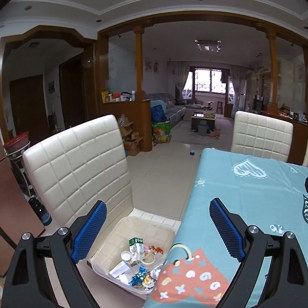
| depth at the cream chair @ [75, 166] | 42 cm |
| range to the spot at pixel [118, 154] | 58 cm |
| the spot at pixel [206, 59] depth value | 439 cm |
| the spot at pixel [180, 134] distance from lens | 331 cm |
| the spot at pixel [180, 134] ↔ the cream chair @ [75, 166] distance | 306 cm |
